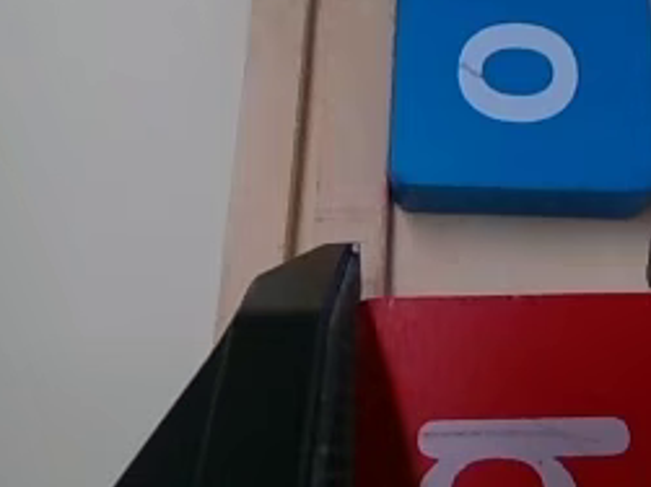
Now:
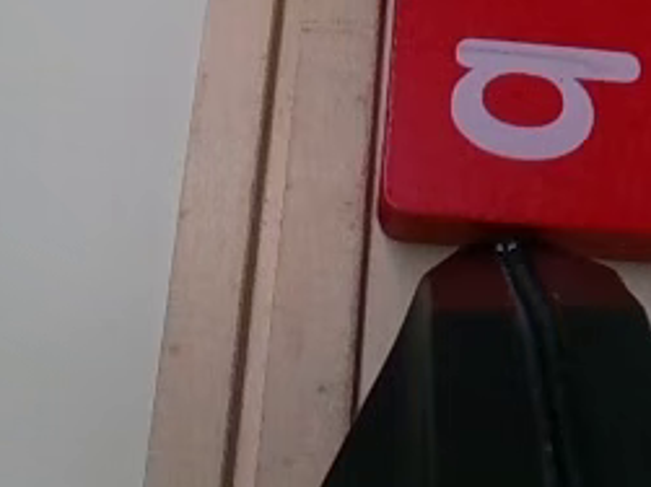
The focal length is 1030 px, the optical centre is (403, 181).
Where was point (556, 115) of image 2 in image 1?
moved
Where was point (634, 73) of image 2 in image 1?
moved
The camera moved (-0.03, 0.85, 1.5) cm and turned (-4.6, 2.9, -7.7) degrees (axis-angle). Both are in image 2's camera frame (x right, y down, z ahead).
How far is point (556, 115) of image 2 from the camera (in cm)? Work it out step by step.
In image 1: it moved, so can't triangulate
Depth by eye ≈ 9.9 cm
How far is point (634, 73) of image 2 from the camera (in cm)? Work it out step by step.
In image 1: it moved, so can't triangulate
Depth by eye ≈ 10.1 cm
